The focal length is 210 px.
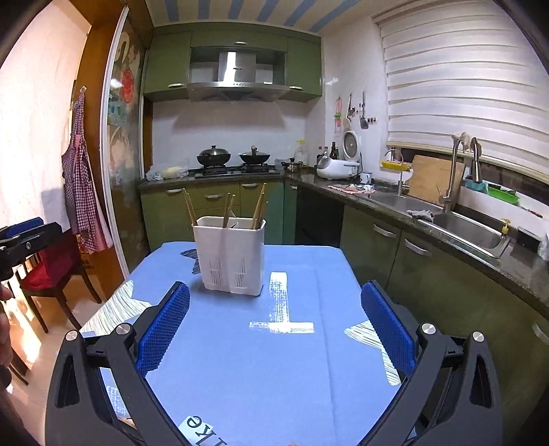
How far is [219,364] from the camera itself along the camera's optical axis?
0.896ft

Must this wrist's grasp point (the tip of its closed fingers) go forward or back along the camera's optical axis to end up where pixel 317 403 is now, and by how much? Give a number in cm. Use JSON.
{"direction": "forward", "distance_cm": 8.0}

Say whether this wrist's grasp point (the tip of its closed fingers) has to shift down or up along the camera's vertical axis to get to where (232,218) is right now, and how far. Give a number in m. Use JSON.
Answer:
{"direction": "up", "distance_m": 0.054}

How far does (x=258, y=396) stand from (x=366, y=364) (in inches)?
6.94

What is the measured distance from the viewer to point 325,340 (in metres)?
0.32

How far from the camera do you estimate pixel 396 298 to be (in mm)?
753

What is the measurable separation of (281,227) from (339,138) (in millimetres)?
1040

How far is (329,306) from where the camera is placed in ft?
1.35

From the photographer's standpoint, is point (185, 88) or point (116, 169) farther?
point (185, 88)

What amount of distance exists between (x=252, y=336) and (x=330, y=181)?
4.603 ft

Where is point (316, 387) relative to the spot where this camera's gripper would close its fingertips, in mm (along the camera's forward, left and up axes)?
(106, -62, -197)

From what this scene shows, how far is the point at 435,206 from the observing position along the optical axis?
92.5 cm

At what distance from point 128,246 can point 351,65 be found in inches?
96.03

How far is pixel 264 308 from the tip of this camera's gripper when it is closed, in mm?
310

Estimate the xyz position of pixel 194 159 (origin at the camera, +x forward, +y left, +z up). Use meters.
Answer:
(2.065, 0.837, 0.717)

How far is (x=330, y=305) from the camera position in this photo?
0.41 metres

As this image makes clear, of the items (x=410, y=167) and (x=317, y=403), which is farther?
(x=410, y=167)

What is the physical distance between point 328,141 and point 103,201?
6.548 feet

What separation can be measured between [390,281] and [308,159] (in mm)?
1862

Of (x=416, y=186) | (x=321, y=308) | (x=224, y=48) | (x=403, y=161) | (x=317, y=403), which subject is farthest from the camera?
(x=224, y=48)

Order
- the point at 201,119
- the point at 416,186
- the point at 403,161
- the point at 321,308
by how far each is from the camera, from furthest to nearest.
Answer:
the point at 201,119 > the point at 403,161 > the point at 416,186 > the point at 321,308

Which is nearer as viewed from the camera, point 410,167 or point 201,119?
point 410,167

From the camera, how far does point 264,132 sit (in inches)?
86.95

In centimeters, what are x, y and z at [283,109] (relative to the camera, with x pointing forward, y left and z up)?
(218.6, -12.7, 134.8)

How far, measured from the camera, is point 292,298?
1.446 feet

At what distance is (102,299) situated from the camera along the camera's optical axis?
1228 mm

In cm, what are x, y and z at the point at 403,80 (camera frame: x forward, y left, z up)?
(106.3, -97.4, 108.7)
